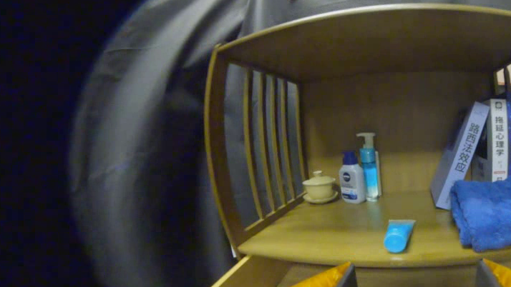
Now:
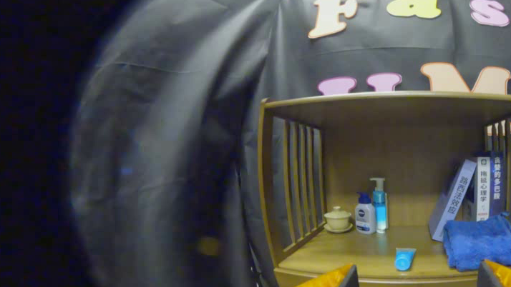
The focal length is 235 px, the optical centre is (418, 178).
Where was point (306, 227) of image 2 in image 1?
[280, 199]
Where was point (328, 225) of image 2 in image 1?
[308, 194]
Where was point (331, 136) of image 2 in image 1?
[311, 91]
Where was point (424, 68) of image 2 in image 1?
hidden
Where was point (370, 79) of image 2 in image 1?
hidden
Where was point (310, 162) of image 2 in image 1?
[284, 120]
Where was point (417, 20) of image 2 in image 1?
out of view
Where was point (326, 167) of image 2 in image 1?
[306, 128]
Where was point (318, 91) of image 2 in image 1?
hidden
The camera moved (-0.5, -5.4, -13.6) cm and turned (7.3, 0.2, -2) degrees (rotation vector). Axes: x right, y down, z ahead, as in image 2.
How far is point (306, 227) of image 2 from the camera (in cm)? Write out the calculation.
Match in image 1: (280, 199)
Lens distortion: too large to triangulate
Depth by eye: about 60.3 cm
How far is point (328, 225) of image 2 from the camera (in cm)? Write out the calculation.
Match in image 1: (308, 194)
Lens distortion: too large to triangulate
Depth by eye: about 68.5 cm
